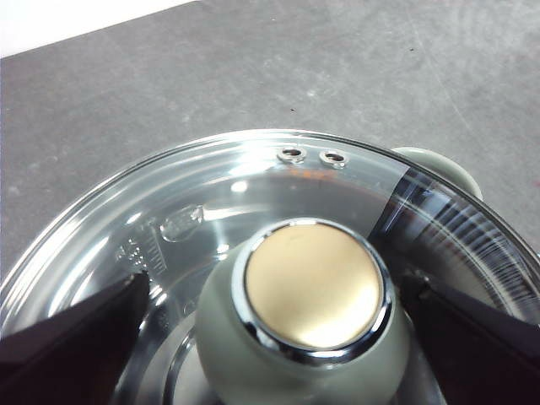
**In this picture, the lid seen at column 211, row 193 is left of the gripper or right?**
Left.

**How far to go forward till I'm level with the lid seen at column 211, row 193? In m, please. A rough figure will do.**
0.07 m.

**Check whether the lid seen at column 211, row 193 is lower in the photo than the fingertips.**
No.

